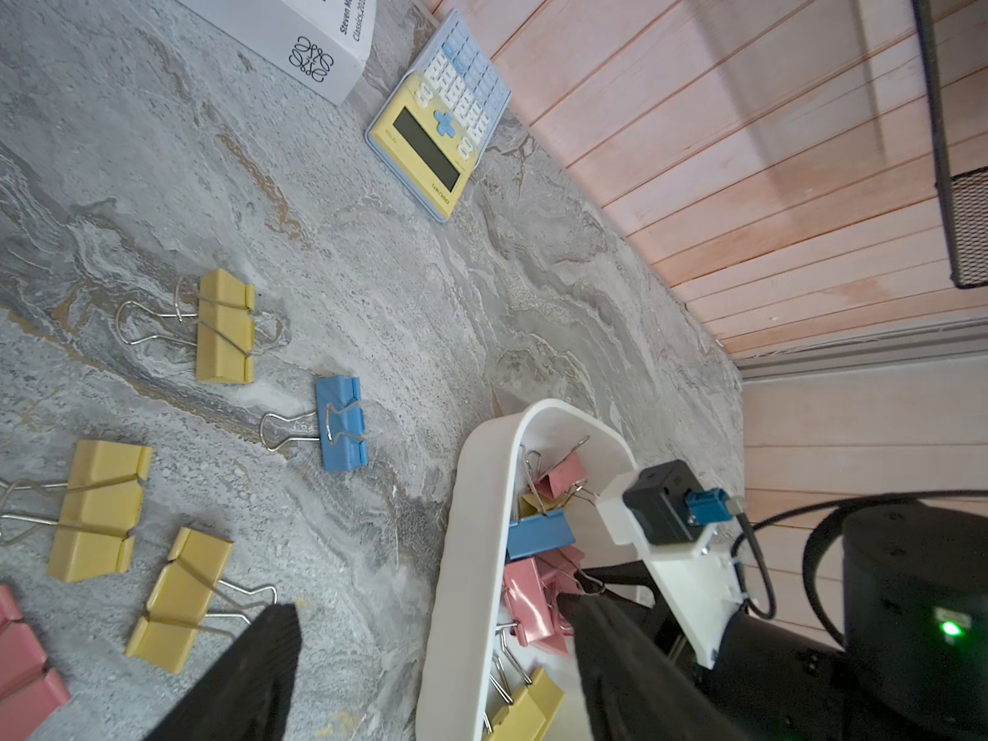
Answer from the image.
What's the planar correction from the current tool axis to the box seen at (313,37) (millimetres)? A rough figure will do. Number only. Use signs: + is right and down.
[-68, -143]
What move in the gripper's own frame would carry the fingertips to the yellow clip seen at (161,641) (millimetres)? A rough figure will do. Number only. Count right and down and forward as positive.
[-117, 84, 48]
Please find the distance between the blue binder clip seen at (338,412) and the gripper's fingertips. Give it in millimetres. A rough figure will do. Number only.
149
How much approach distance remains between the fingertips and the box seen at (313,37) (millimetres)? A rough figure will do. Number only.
224
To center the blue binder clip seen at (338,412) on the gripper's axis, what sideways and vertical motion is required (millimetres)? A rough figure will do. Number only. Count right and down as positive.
[-54, 31]
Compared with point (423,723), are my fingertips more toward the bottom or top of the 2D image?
top
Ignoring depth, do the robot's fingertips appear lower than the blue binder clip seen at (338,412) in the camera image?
yes
